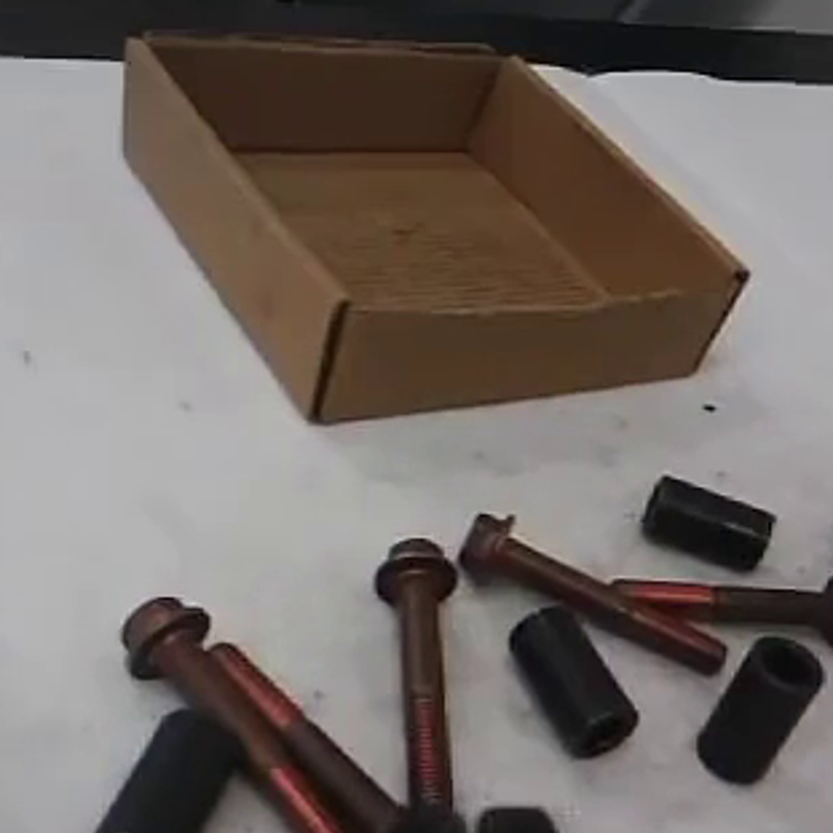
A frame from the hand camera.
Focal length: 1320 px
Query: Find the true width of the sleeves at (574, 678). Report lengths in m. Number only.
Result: 0.018
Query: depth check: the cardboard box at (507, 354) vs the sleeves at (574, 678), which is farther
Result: cardboard box
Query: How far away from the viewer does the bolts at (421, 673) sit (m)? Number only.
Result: 0.293
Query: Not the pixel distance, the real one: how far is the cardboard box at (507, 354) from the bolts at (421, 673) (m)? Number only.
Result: 0.128
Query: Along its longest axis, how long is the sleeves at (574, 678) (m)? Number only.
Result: 0.036
